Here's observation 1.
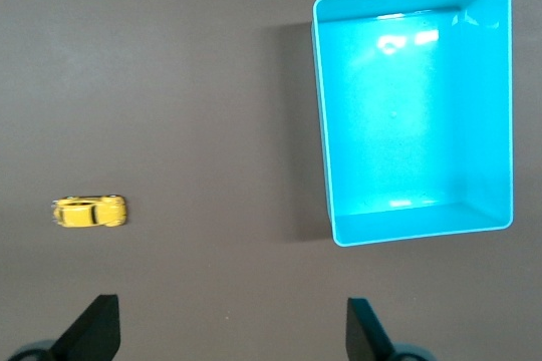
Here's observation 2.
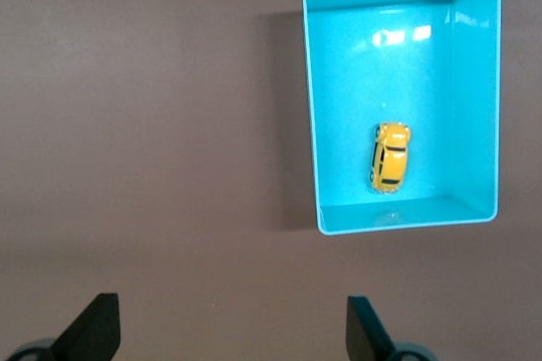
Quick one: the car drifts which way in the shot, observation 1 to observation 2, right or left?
Right.
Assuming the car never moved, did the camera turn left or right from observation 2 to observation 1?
Right.
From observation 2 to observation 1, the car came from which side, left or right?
Right.
